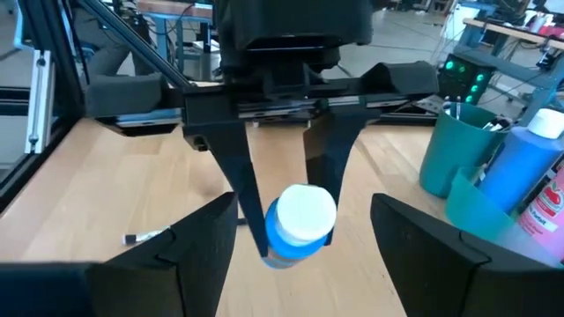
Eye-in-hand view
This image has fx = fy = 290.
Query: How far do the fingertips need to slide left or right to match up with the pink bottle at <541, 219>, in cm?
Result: 25.6 to the right
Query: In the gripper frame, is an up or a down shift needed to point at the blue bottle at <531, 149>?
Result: down
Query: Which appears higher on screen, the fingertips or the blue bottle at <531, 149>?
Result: The blue bottle at <531, 149>.
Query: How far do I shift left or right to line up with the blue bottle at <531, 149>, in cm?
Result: 25.1 to the right
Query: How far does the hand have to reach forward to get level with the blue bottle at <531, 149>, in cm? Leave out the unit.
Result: 18.5
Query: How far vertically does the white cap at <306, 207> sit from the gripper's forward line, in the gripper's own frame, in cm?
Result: 1.0 down
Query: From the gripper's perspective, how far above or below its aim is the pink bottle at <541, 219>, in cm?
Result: 10.7 down
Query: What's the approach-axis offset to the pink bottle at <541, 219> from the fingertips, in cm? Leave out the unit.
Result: 15.4
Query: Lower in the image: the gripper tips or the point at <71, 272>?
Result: The point at <71, 272>.
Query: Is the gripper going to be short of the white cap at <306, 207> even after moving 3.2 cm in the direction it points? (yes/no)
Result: No.
